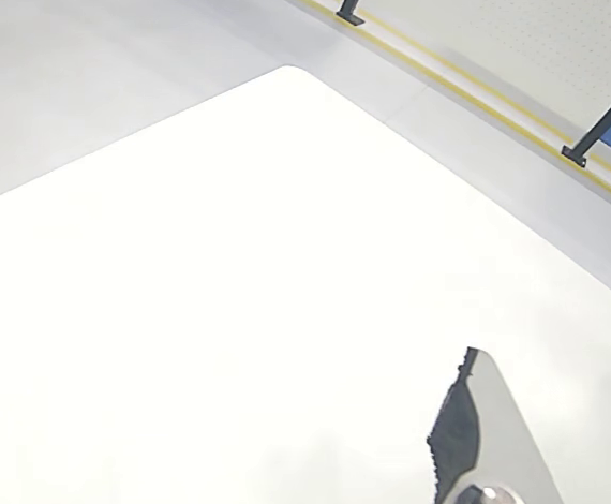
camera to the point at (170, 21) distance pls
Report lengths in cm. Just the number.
224.0
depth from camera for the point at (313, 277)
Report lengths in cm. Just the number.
42.9
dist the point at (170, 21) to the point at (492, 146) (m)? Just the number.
1.572
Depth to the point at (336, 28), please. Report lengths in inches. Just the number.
117.9
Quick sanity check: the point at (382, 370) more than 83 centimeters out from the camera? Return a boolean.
False
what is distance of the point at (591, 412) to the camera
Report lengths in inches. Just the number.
19.0
